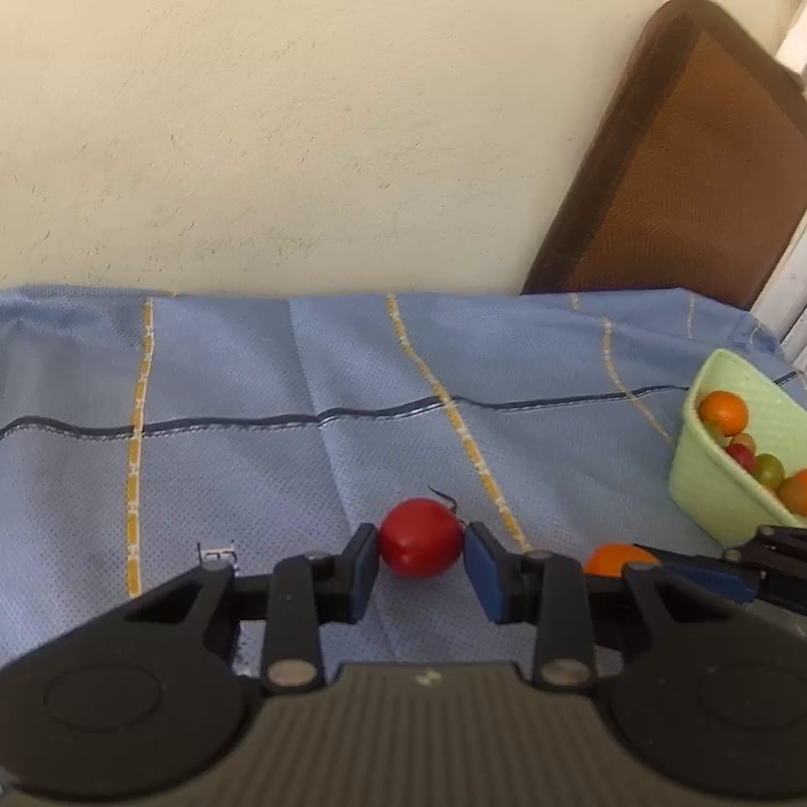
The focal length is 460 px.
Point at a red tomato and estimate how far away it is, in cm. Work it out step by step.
Pixel: (421, 536)
Opposite edges: (420, 498), (420, 577)
Apparent size = 577 − 498 = 79 px
True size ≈ 2.5 cm
Distance from the camera = focal length × true size / apparent size = 460 × 2.5 / 79 = 14.6 cm
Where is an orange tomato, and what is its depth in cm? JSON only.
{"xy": [721, 407], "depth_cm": 28.7}
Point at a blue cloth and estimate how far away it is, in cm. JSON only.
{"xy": [293, 418], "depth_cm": 20.7}
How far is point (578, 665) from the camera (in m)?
0.060
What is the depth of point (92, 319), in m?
0.205
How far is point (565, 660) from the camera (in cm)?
6.2
